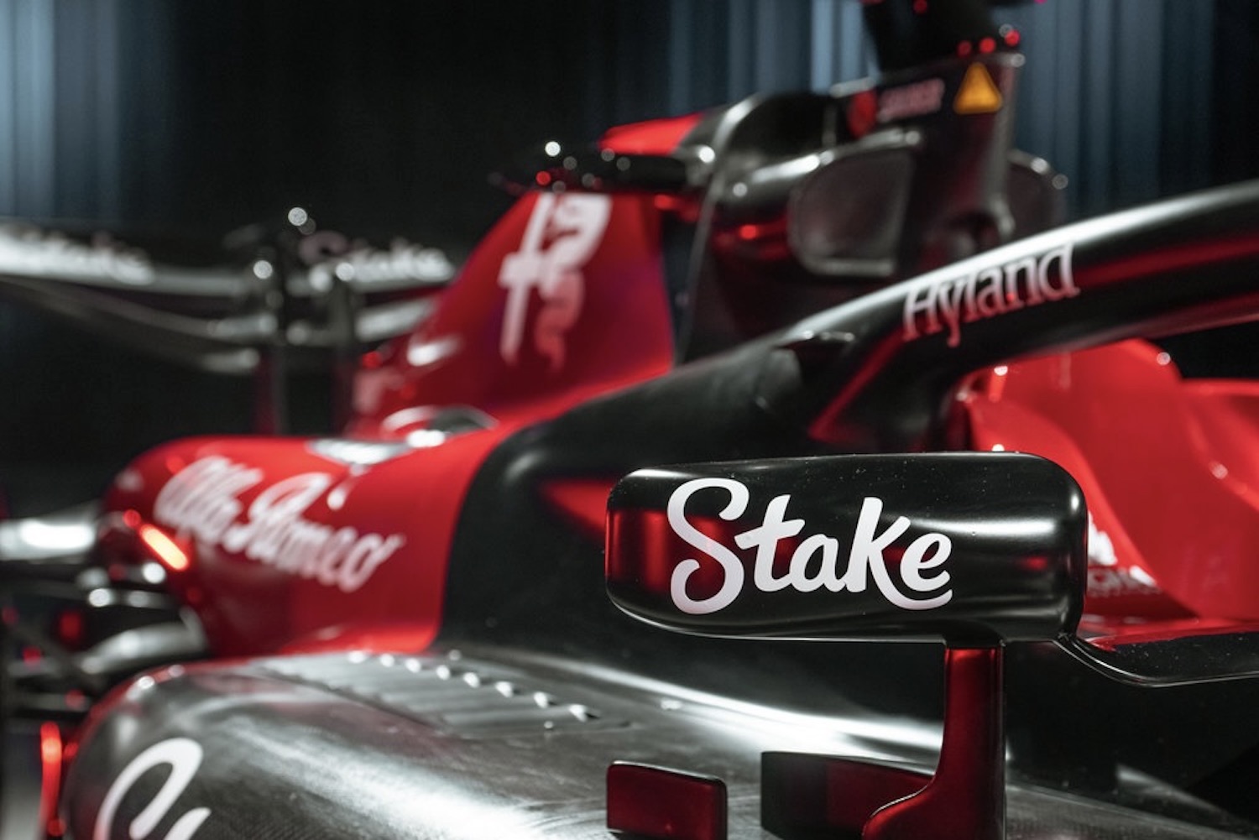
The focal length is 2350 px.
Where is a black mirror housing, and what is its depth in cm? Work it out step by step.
Pixel: (853, 548)
Endpoints: (607, 548), (1083, 548)
Size in the image = 1083 - 607 = 476 px
Physical size ≈ 22.5 cm
Depth = focal length × physical size / size in the image = 2350 × 22.5 / 476 = 111.1 cm
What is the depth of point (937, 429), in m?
1.601
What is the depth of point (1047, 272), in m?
1.457
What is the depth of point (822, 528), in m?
1.117
